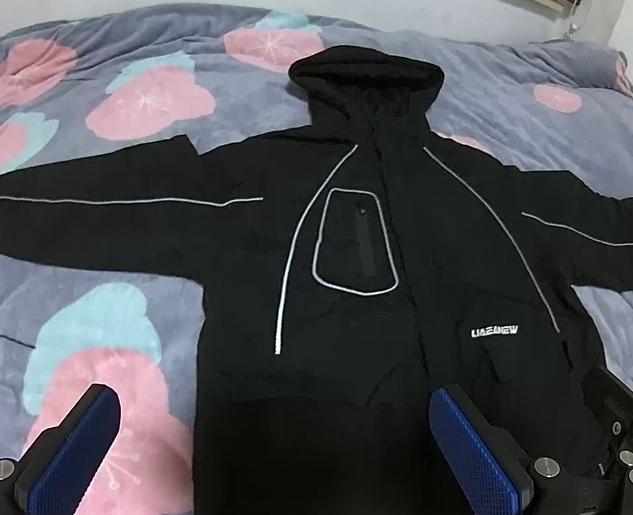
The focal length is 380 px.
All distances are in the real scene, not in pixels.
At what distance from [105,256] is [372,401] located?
32.3 cm

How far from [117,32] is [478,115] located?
2.464 ft

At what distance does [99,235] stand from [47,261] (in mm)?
75

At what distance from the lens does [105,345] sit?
33.2cm

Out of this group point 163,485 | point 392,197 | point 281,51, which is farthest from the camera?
point 281,51

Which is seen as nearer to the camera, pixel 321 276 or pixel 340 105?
pixel 321 276

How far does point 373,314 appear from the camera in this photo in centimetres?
38.6

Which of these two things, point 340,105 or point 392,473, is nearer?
point 392,473

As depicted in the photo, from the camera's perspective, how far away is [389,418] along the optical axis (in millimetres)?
325

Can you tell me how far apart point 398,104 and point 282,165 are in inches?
10.07

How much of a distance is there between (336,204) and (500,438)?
1.308 feet

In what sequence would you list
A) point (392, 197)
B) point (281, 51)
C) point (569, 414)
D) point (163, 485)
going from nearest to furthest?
point (163, 485) → point (569, 414) → point (392, 197) → point (281, 51)

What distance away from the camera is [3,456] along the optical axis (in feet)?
0.793

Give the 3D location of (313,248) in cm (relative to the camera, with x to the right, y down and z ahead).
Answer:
(-0.3, -0.9, 42.0)

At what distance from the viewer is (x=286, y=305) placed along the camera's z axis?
375 mm

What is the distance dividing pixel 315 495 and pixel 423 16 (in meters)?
0.963

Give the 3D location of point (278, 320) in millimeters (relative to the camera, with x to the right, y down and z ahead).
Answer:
(-37, 61, 365)

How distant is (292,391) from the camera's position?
12.87 inches

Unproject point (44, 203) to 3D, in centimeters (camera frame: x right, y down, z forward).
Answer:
(-35.0, -7.6, 39.4)

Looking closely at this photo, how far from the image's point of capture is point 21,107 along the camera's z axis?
52.4cm

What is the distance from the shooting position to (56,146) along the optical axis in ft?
1.545

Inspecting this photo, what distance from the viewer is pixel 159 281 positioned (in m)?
0.379

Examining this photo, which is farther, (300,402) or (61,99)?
(61,99)
